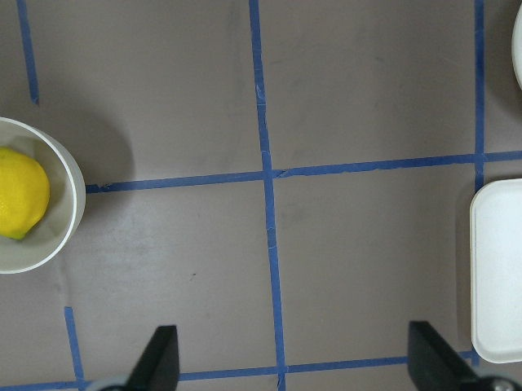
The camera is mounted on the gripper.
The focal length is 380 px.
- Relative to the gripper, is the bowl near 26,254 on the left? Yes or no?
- Yes
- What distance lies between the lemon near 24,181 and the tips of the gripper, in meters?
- About 0.334m
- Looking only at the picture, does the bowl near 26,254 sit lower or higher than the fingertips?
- Higher
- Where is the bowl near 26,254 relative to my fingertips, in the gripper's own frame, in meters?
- Left: 0.257m; down: 0.029m; forward: 0.229m
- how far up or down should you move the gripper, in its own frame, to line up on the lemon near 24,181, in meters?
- Up: 0.048m
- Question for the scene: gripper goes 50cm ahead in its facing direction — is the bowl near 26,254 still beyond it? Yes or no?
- No
